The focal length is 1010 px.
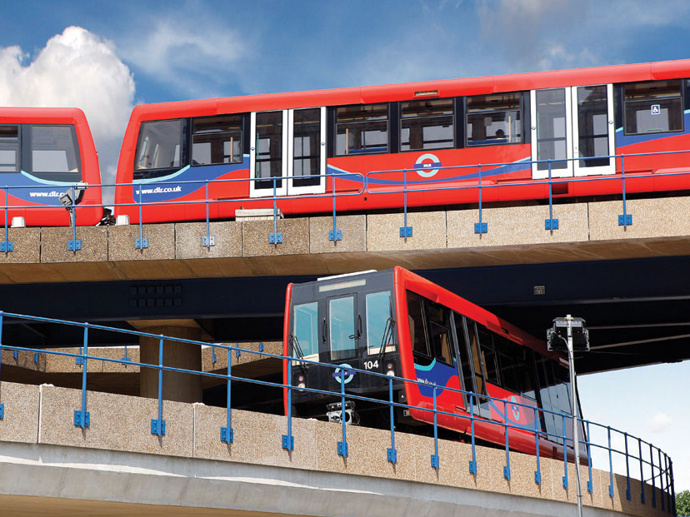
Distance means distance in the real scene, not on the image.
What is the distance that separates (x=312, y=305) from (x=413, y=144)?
597cm

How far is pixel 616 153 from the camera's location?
20.2m

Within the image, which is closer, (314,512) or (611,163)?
(314,512)

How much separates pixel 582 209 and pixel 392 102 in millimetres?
5035

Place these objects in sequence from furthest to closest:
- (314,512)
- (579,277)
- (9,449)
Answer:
(579,277) → (314,512) → (9,449)

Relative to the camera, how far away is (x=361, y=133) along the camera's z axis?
70.5 ft

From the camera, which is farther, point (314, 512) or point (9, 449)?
point (314, 512)

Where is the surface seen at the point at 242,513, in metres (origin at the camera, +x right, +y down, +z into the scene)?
(-1.28, 3.16, 12.56)

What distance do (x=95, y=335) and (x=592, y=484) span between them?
14.5 m

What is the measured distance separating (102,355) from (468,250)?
46.5 ft

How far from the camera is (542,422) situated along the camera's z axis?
20439 mm

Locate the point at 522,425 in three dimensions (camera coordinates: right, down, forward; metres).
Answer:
(3.31, 3.12, 18.98)

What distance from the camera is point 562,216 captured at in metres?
18.6

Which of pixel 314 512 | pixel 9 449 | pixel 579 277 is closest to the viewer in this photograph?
pixel 9 449

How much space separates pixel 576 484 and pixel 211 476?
7701mm

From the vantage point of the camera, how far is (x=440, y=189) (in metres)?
20.3

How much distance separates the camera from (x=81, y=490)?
10707 millimetres

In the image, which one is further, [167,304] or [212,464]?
[167,304]

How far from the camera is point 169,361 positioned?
2262 cm

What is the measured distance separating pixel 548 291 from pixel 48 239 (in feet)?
32.6

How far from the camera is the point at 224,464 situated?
39.3 ft

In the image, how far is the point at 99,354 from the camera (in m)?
29.0

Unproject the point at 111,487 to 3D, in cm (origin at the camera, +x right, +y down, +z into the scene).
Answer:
(-254, 249, 1095)
